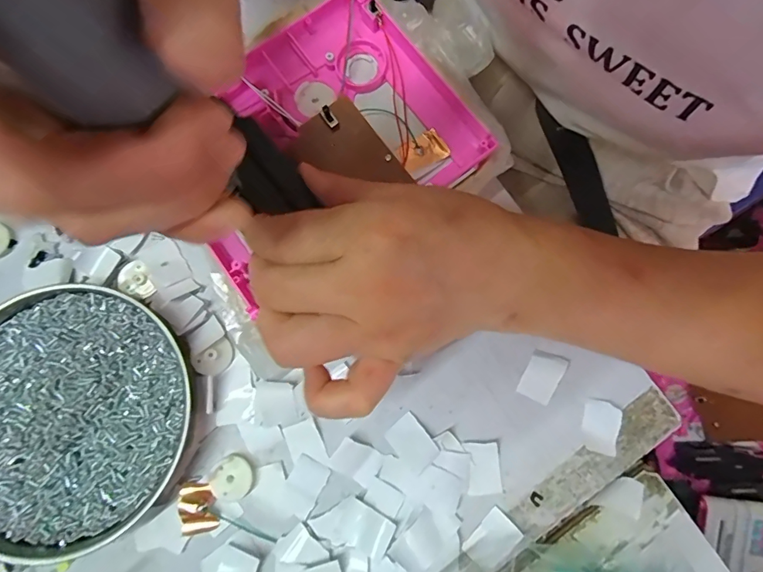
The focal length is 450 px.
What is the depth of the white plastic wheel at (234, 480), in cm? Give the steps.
Opposite edges: (232, 453), (231, 502)
Physical span ~ 2.7 cm
Span in the image = sqrt((232 - 231)**2 + (502 - 453)**2) = 49 px
Distance from the camera = focal length * physical span / span in the image = 450 * 2.7 / 49 = 24.8 cm
